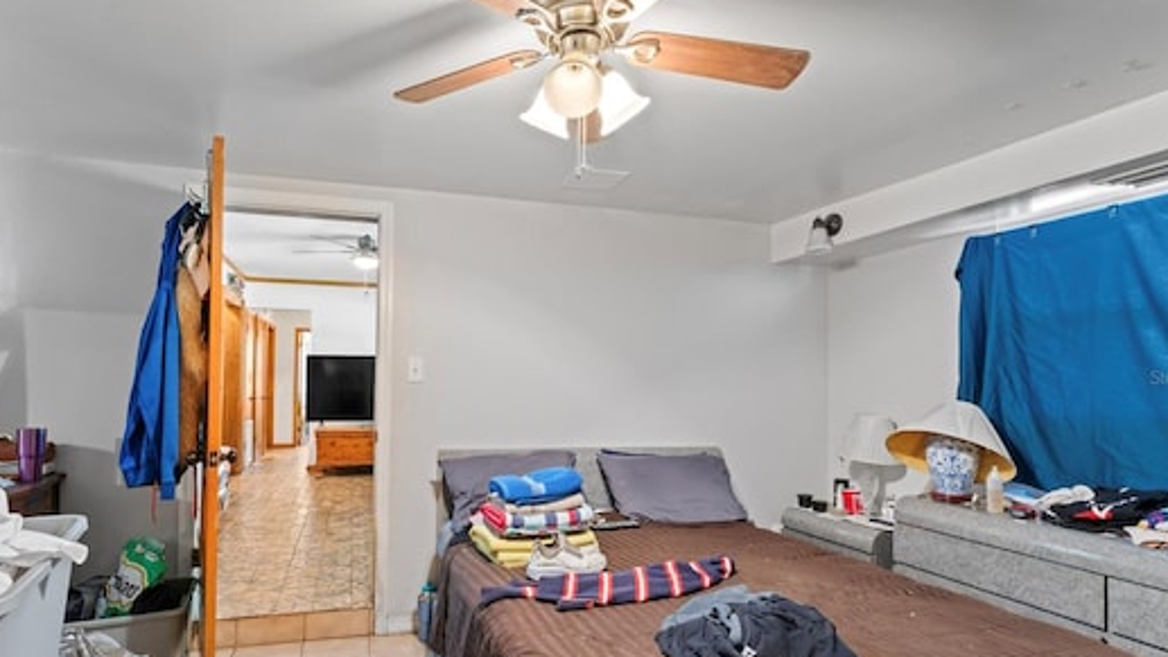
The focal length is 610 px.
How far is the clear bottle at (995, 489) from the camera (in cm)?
238.1
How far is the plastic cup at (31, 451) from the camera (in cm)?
257.6
